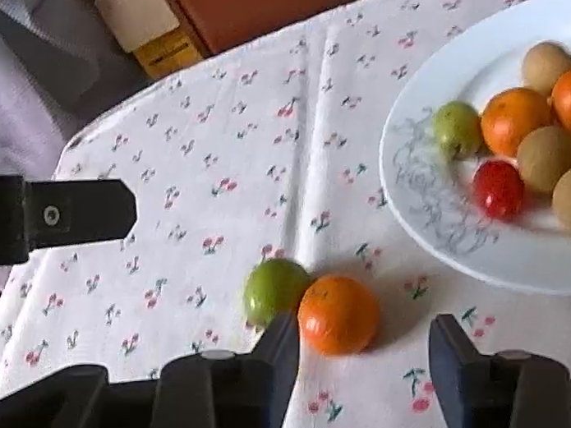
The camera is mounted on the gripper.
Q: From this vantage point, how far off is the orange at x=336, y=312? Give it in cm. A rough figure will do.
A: 23
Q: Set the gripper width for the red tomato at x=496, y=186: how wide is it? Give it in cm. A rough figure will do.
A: 2
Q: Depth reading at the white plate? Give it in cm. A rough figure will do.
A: 23
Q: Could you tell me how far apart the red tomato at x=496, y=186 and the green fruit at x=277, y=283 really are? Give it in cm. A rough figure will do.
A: 10
